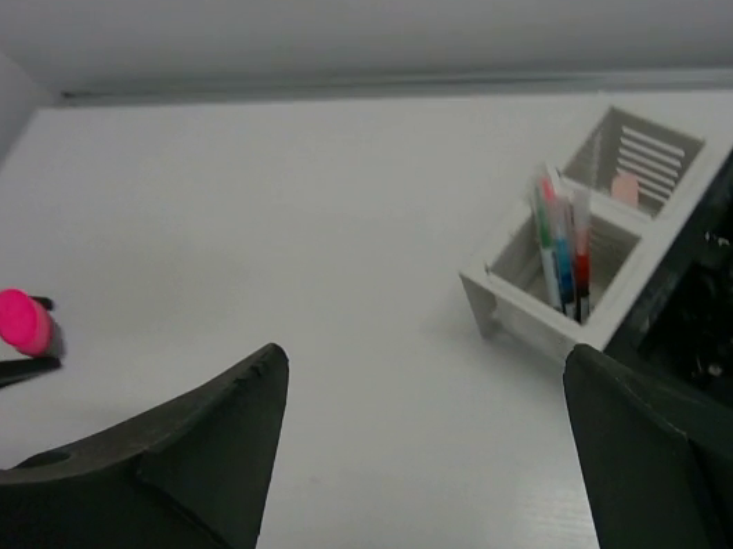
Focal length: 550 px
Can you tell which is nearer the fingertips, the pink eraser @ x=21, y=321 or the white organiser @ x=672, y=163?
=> The pink eraser
